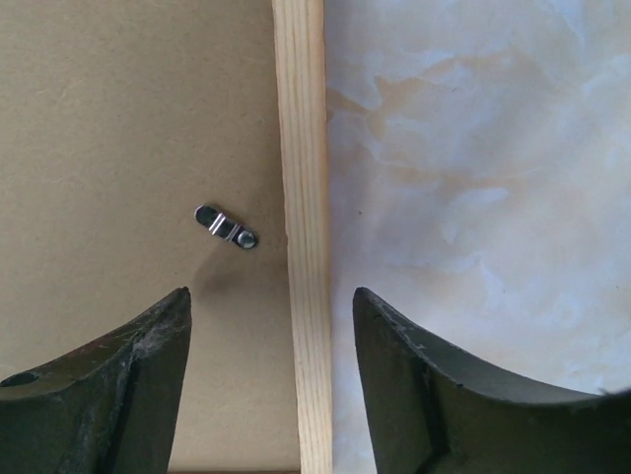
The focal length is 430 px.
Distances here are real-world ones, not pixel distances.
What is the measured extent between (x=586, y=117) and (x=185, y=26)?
5.22 inches

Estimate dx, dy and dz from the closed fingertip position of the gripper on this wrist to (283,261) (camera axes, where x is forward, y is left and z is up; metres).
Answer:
(0.013, -0.003, 0.012)

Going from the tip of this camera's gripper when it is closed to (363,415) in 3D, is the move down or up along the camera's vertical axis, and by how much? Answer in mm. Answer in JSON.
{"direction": "down", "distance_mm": 57}

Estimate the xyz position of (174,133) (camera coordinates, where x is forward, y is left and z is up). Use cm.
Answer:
(14.2, 4.8, 3.5)

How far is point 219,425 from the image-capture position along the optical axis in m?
0.188

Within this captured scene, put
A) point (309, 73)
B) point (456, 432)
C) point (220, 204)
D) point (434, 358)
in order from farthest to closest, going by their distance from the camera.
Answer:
1. point (220, 204)
2. point (309, 73)
3. point (434, 358)
4. point (456, 432)

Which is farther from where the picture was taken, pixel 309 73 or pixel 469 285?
pixel 469 285

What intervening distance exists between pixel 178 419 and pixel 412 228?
0.433ft

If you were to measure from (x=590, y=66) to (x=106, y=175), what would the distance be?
0.164 meters

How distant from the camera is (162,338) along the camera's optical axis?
10.3cm

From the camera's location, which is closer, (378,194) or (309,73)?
(309,73)

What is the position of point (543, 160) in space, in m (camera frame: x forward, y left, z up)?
(0.150, -0.077, 0.026)

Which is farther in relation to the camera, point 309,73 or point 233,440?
point 233,440

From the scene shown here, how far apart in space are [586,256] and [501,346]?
0.152 ft

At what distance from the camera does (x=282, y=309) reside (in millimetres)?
168

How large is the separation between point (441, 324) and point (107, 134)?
143mm

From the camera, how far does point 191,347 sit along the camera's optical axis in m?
0.173

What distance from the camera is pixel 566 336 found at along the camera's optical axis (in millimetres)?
178

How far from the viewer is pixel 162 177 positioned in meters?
0.147

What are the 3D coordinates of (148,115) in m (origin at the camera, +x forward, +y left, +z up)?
(0.140, 0.056, 0.041)

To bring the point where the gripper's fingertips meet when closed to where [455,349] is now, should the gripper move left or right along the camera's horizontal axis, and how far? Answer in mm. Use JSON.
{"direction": "right", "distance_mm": 46}

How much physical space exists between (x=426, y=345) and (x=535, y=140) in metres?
0.090

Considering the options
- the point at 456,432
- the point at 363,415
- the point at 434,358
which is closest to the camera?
the point at 456,432

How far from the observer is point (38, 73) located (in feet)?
0.437

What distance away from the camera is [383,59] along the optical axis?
5.39 inches

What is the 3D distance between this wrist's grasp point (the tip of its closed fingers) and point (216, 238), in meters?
0.031

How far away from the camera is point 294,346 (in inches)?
6.85
